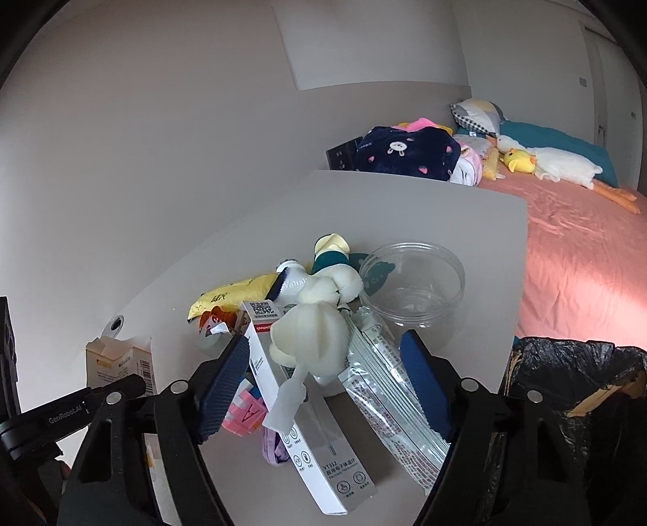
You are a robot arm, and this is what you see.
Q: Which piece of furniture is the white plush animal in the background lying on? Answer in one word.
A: Bed
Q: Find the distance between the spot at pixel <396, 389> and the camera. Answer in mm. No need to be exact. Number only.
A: 114
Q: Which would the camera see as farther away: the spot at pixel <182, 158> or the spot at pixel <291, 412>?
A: spot at pixel <182, 158>
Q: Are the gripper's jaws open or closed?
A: The gripper's jaws are open.
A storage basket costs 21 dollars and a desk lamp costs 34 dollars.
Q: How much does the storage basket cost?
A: The storage basket costs 21 dollars.
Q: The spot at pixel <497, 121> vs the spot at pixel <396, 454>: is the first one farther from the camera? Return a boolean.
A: True
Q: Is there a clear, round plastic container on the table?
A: Yes, a clear round container is sitting on the table.
